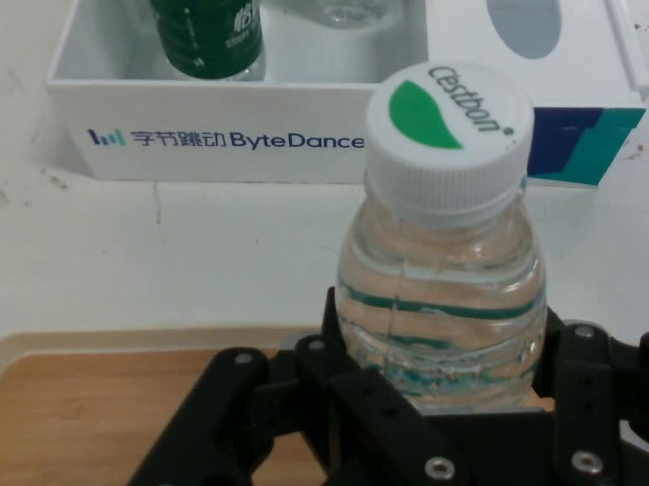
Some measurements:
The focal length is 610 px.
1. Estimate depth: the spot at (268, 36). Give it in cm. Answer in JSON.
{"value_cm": 39.6}
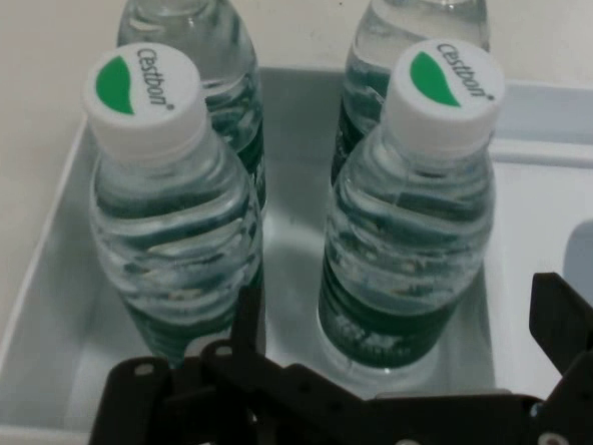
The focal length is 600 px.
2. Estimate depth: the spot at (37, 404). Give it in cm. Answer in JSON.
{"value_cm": 25.2}
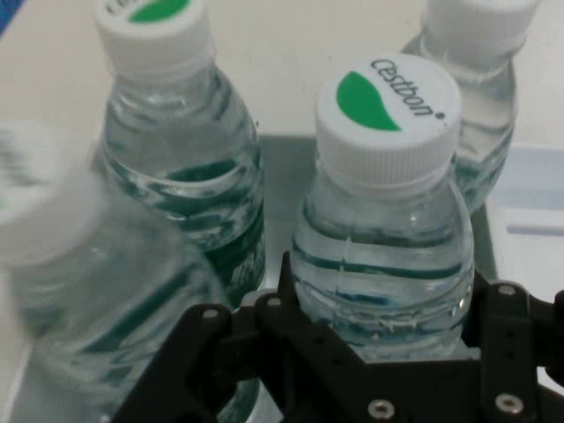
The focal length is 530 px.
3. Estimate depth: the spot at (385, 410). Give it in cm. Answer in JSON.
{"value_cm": 9.3}
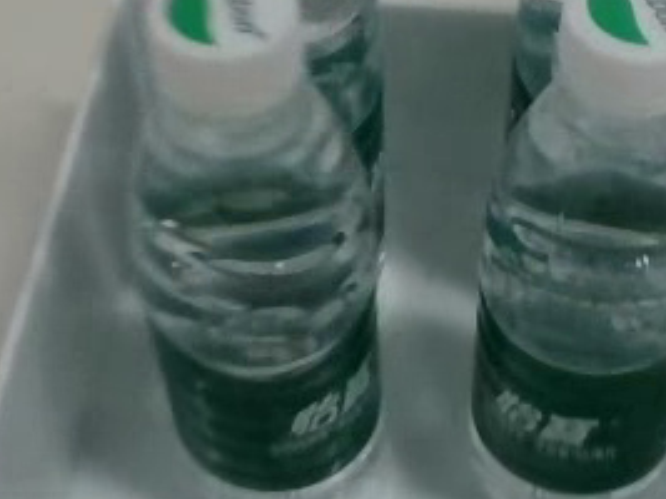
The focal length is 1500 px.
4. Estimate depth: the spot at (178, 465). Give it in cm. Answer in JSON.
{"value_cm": 43.5}
